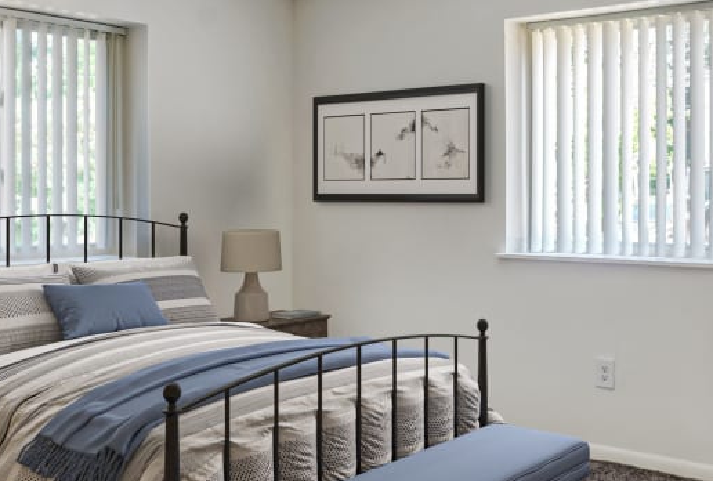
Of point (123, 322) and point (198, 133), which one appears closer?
point (123, 322)

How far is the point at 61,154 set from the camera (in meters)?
4.57

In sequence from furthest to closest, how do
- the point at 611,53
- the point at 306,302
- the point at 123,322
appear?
the point at 306,302 > the point at 611,53 > the point at 123,322

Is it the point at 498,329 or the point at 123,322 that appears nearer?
the point at 123,322

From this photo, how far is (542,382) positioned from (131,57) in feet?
8.57

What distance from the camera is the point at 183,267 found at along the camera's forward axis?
14.6 feet

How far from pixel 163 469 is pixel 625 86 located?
9.80 ft

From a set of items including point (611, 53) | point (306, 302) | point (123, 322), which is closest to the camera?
point (123, 322)

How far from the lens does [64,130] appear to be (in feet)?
15.0

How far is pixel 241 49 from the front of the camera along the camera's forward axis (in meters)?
5.24

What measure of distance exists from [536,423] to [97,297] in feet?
7.20

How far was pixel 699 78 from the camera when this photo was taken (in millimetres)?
4255

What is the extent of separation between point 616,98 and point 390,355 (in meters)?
1.88

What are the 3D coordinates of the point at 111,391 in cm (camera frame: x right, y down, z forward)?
(-74, 45, 291)

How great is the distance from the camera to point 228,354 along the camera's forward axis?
3.28m

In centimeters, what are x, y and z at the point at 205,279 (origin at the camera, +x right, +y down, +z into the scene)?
(-80, 20, 509)

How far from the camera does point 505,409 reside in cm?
480

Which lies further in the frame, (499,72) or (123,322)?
(499,72)

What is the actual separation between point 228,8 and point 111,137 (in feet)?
3.25

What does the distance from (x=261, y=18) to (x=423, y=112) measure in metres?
1.14

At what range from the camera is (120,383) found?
2.95 meters

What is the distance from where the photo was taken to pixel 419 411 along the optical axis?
3.29 metres

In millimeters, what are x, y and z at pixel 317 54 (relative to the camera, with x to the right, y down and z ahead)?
(-231, -1090, 5477)
